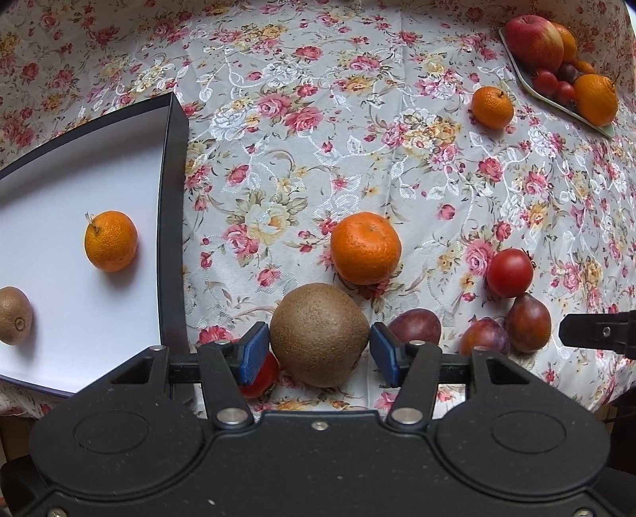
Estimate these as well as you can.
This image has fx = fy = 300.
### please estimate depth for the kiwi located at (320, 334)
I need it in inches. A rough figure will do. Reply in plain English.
It's about 6 in away.

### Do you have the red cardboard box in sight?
No.

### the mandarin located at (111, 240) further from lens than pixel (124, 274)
No.

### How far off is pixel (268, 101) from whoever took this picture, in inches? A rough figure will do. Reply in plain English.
About 9 in from the camera.

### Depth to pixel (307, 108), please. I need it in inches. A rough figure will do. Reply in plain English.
9 in, roughly.

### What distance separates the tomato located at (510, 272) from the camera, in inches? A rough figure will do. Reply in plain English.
Looks like 7 in.

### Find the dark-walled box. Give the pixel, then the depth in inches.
(175, 167), 7 in

